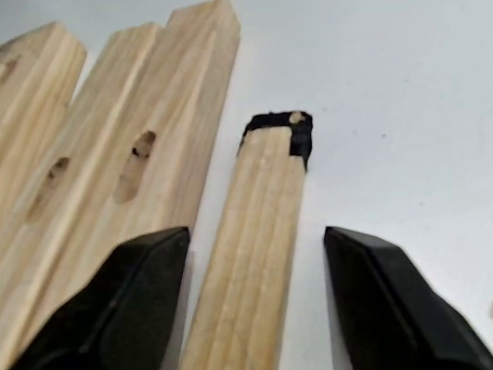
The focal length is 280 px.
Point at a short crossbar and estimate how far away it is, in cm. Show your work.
Position in the image: (249, 268)
Endpoints: (207, 269), (289, 281)
Apparent size = √((289 − 207)² + (281 − 269)²) = 83 px
Actual size ≈ 2.7 cm
Distance from the camera = focal length × actual size / apparent size = 280 × 2.7 / 83 = 9.1 cm
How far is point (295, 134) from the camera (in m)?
0.113
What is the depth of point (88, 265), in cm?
9.8
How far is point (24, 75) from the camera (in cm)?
15.7
